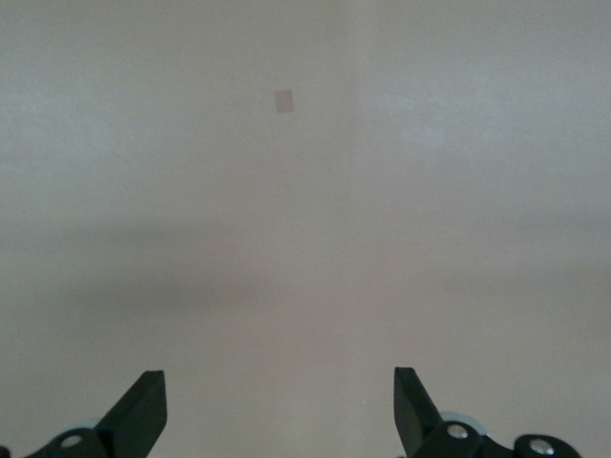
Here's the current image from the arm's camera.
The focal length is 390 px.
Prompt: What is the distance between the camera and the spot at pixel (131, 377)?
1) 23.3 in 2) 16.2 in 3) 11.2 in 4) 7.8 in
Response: 1) 23.3 in

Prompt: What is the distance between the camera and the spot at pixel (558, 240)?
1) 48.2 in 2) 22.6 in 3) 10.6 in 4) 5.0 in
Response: 2) 22.6 in

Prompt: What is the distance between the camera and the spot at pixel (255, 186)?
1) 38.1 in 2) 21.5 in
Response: 2) 21.5 in

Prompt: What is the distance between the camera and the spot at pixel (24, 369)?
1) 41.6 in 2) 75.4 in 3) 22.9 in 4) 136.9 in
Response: 3) 22.9 in

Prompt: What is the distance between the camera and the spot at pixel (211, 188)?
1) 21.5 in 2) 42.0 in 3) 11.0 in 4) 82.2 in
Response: 1) 21.5 in

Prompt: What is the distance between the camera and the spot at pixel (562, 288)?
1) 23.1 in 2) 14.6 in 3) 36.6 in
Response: 1) 23.1 in

